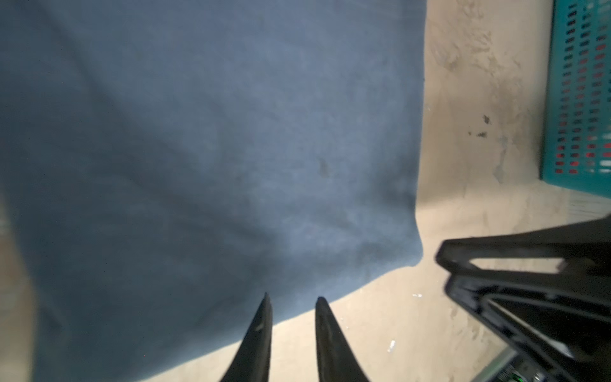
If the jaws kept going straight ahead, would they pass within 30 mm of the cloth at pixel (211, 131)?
No.
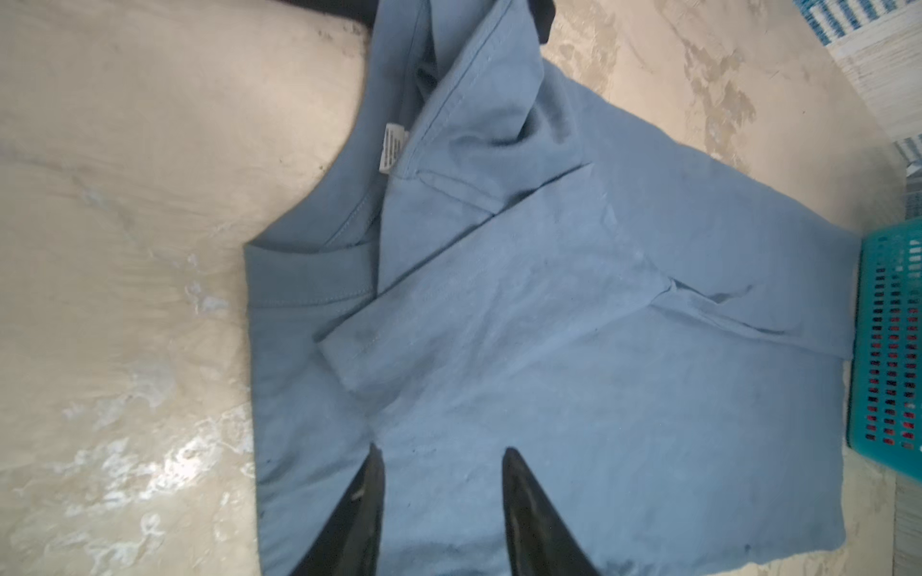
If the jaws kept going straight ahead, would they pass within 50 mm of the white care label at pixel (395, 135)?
No.
